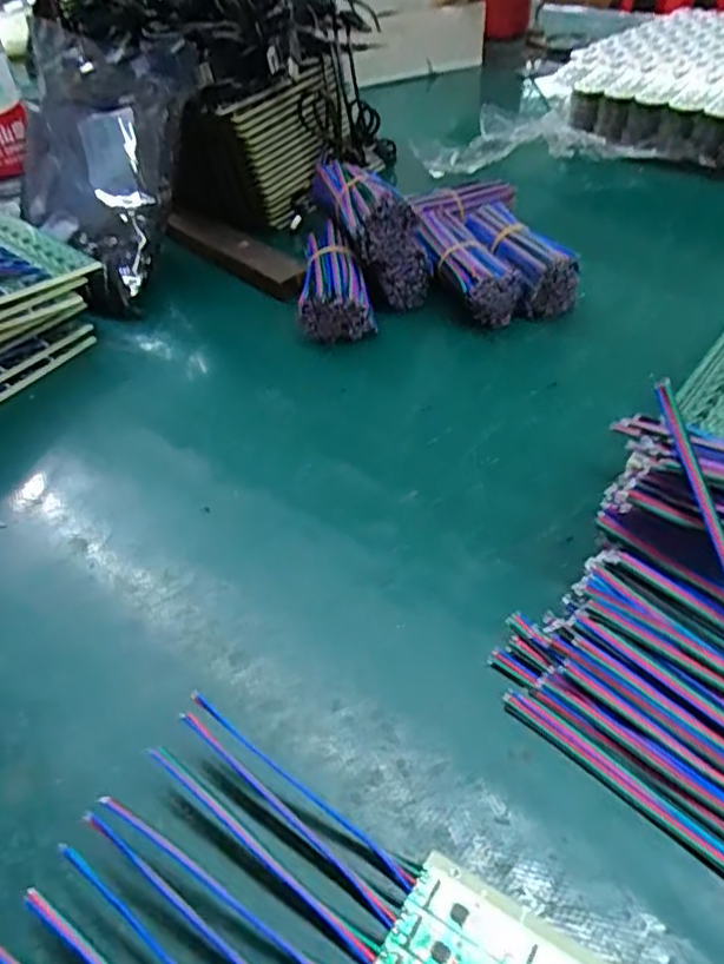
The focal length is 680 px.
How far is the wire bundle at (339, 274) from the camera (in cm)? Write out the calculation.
Endpoints: (325, 219), (360, 340)
Actual span ≈ 8.4 cm
Span in pixels = √((360 - 325)² + (340 - 219)²) = 126 px
Depth = focal length · actual span / span in pixels = 680 · 8.4 / 126 = 45.3 cm
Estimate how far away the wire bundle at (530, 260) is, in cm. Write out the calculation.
Endpoints: (494, 202), (565, 313)
Actual span ≈ 9.1 cm
Span in pixels = √((565 - 494)² + (313 - 202)²) = 132 px
Depth = focal length · actual span / span in pixels = 680 · 9.1 / 132 = 46.9 cm
